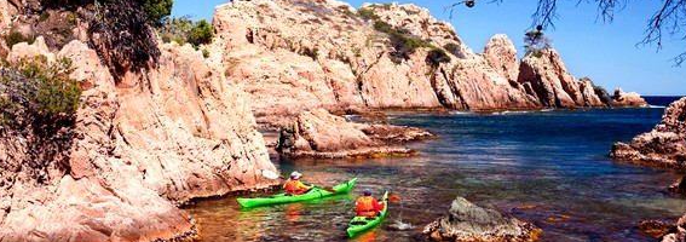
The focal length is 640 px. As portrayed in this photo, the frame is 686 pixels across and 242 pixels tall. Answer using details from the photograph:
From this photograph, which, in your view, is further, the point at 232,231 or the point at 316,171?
the point at 316,171

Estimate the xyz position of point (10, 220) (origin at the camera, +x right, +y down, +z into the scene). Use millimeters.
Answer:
(-7044, 2116, 13732)

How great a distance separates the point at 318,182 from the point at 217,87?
23.2 ft

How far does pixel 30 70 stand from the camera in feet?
49.7

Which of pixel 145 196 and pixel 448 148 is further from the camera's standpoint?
pixel 448 148

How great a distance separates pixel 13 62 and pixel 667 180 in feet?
89.6

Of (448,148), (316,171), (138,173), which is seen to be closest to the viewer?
(138,173)

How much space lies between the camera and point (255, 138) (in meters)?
26.4

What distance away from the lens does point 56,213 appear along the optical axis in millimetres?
14435

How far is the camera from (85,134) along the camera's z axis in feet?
52.0

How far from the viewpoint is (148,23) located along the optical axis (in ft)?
73.8

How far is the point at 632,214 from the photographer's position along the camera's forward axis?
70.7 feet

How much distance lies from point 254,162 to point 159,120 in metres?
5.53

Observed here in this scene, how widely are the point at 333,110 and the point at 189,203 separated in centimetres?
5614

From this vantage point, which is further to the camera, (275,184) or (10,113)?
(275,184)

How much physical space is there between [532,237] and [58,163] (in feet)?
40.4

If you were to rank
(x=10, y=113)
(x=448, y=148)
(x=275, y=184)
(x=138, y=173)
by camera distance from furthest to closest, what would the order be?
(x=448, y=148), (x=275, y=184), (x=138, y=173), (x=10, y=113)

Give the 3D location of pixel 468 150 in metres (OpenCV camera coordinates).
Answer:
(8.76, 2.06, 44.36)

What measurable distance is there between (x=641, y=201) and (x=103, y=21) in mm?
20550

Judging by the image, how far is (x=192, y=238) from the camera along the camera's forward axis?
17.0 meters

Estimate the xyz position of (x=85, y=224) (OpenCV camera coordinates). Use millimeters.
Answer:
(-5870, 2359, 14731)

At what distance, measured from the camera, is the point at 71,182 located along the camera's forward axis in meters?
15.2

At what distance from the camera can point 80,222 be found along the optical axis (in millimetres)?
14687
